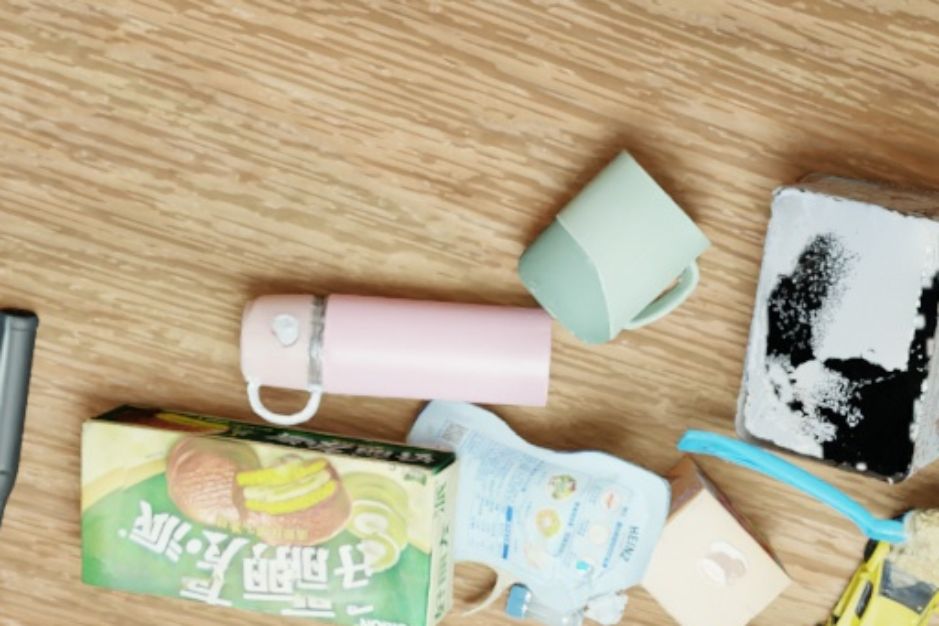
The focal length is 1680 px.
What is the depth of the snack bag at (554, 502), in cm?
111.5
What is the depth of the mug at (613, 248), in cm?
110.4
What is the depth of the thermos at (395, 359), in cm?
110.2
